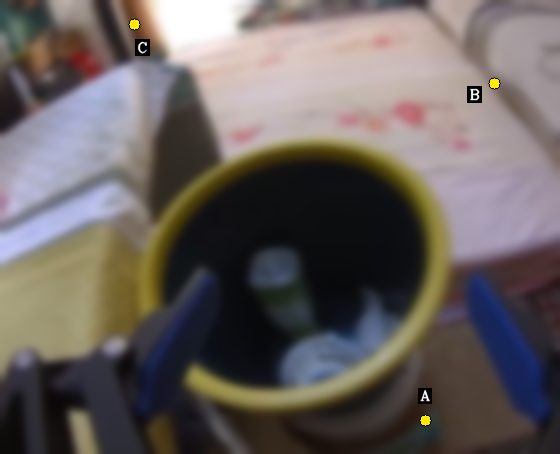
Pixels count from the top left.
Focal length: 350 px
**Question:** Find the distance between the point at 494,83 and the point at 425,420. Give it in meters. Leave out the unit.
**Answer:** 1.147

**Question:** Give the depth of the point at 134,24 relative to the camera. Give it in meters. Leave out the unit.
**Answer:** 2.259

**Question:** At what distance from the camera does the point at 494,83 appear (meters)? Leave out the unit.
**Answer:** 1.018

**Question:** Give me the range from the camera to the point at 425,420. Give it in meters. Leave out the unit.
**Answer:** 0.424

